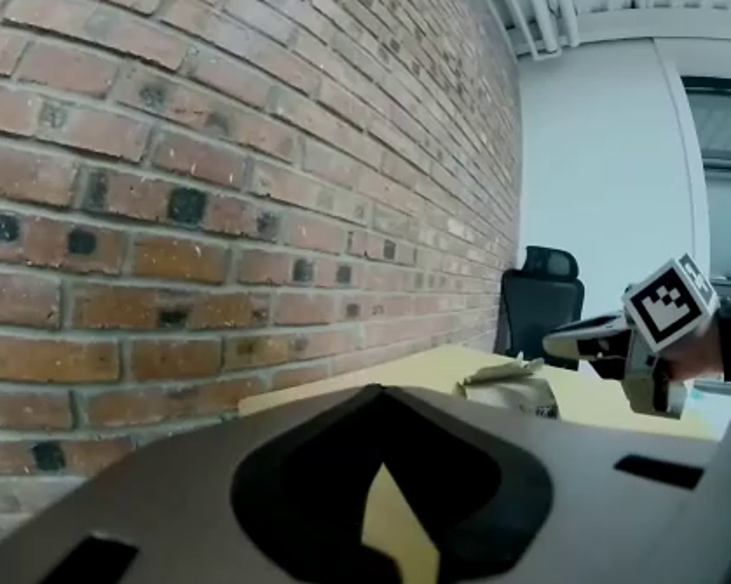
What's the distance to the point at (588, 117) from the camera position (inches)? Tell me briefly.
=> Around 46.0 in.
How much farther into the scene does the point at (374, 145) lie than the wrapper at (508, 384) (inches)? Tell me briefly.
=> by 4.0 in
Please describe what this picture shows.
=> A wide-angle view beside a brick wall shows a yellowish tabletop with a crumpled bag on it, a gripper-like device with a black-and-white marker on the right, and a black item of furniture in the background.
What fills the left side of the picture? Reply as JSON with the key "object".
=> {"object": "brick wall"}
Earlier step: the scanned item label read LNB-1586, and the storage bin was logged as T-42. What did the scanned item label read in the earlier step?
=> The scanned item label read LNB-1586.
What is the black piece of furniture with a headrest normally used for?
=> Sitting on
